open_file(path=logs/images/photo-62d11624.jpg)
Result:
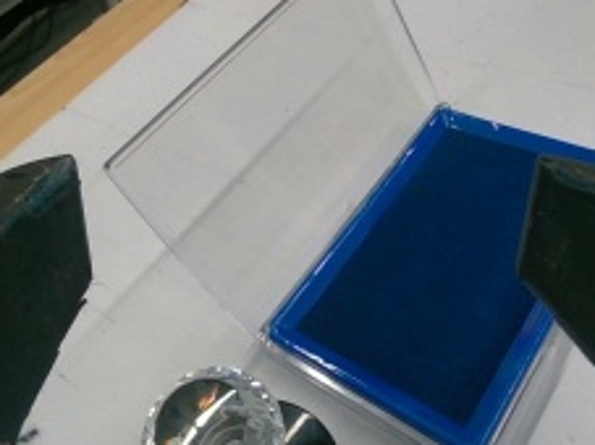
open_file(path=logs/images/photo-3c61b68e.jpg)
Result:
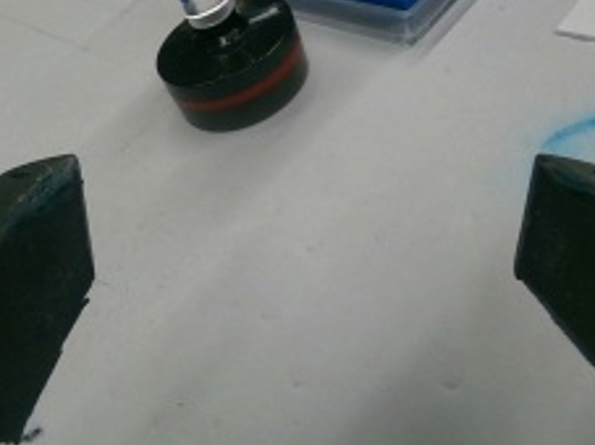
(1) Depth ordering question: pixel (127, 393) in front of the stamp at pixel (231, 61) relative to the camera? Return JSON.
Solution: {"value": true}
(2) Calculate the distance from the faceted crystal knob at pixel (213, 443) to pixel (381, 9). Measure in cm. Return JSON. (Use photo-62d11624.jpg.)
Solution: {"value_cm": 18.3}
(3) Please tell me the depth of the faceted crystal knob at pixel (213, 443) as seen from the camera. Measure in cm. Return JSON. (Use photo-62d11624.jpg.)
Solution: {"value_cm": 13.1}
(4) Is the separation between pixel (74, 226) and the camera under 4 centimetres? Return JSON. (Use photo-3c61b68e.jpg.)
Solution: {"value": false}
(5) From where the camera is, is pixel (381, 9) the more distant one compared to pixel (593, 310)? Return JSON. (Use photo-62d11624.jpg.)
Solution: {"value": true}
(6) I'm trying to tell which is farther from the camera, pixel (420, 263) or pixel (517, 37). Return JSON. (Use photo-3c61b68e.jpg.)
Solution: {"value": "pixel (517, 37)"}
